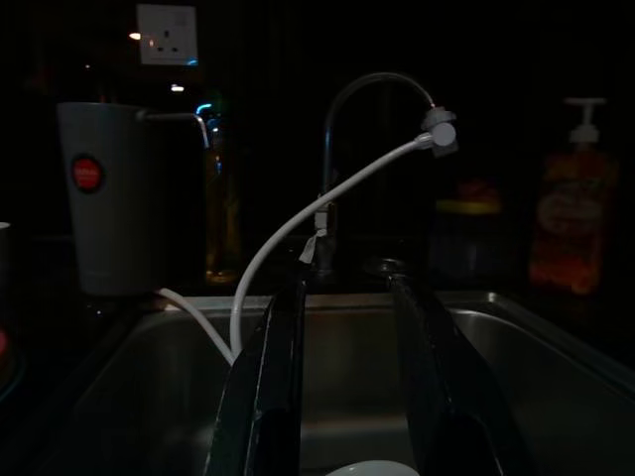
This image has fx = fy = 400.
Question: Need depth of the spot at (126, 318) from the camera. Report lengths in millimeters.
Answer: about 454 millimeters

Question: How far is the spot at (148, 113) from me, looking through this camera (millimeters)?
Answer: about 443 millimeters

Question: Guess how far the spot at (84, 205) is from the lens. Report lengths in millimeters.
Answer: about 456 millimeters

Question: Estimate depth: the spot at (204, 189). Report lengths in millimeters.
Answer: about 536 millimeters

